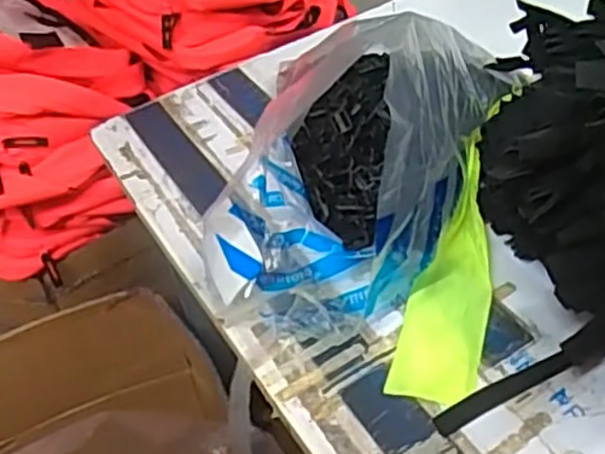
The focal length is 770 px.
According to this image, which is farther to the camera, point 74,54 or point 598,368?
point 74,54

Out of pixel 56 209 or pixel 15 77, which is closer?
pixel 15 77

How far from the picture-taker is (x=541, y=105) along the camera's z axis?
0.48m

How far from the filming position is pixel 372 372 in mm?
525

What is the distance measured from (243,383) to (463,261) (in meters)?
0.18

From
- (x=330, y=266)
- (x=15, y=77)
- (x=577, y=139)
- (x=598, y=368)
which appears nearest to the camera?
(x=577, y=139)

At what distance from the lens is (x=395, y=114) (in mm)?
455

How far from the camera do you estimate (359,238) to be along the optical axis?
594 millimetres

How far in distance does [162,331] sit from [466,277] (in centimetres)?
60.1

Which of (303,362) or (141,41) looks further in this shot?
(141,41)

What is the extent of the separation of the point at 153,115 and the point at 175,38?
0.28 meters

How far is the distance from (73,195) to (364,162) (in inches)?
17.83

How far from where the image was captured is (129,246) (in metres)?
1.09

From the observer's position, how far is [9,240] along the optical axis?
3.310 feet

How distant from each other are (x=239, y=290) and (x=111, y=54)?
1.944ft

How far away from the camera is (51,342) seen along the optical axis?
3.420 feet

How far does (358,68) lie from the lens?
2.346 feet

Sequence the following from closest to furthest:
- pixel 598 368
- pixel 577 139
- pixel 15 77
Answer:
pixel 577 139 < pixel 598 368 < pixel 15 77

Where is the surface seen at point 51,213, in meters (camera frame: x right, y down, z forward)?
(-0.313, -0.019, 0.984)

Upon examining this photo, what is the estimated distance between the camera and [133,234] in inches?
42.79

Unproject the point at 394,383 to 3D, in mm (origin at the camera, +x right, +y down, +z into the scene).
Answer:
(61, 103, 511)

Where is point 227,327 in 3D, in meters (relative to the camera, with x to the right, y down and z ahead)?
(-0.054, 0.073, 0.574)

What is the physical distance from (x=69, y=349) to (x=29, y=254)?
5.52 inches
